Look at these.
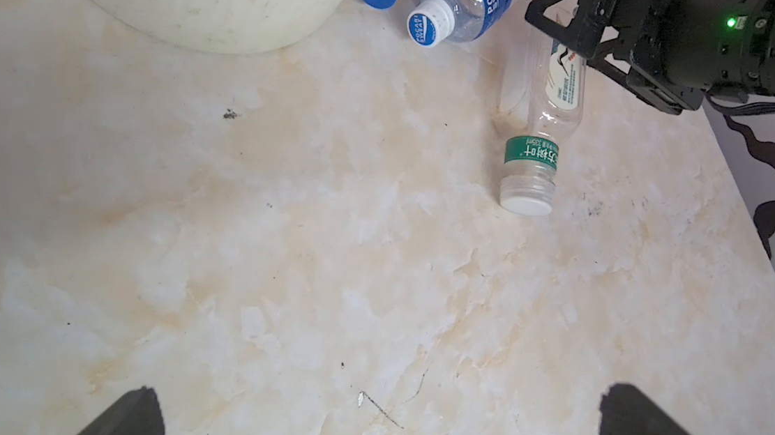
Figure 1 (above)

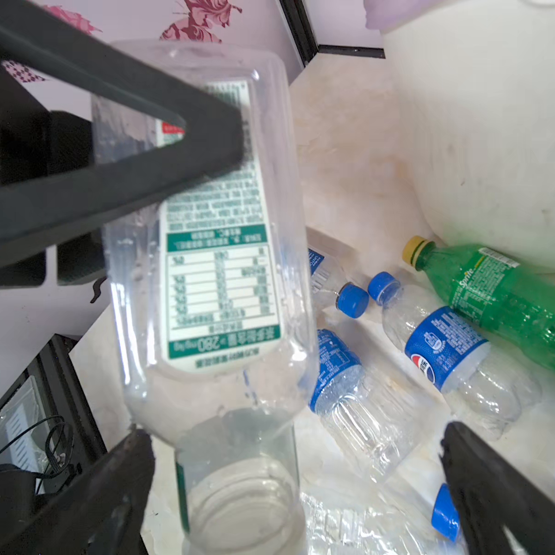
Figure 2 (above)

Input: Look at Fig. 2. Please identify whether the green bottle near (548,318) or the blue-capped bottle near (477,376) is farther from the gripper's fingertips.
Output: green bottle
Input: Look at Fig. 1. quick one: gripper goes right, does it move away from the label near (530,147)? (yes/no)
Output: No.
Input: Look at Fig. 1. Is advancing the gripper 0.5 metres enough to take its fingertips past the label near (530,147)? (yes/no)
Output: Yes.
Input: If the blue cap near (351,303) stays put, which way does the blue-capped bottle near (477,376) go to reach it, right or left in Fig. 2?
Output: left
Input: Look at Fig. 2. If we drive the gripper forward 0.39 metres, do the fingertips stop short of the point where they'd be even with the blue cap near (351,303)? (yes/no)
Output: No.
